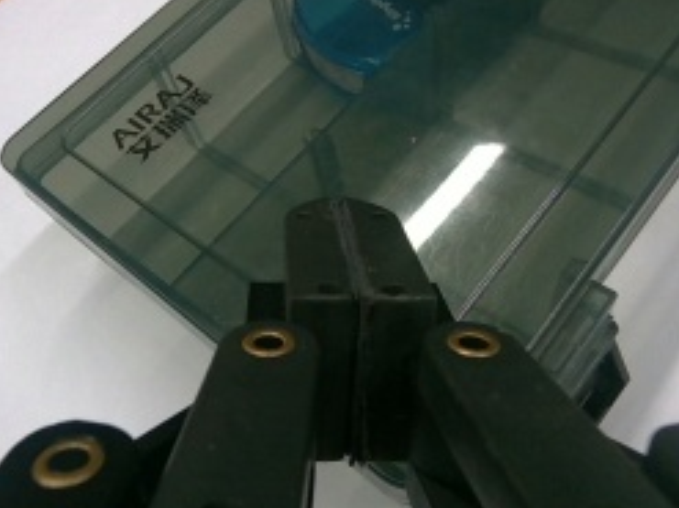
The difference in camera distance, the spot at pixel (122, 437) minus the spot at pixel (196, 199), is -125 millimetres.
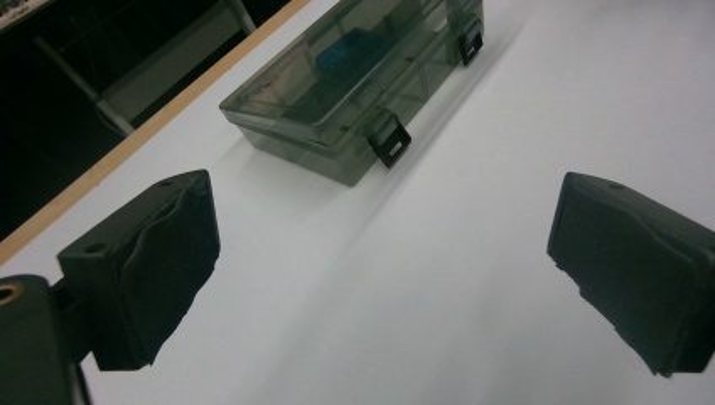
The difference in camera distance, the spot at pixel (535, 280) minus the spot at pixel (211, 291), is -64 millimetres.
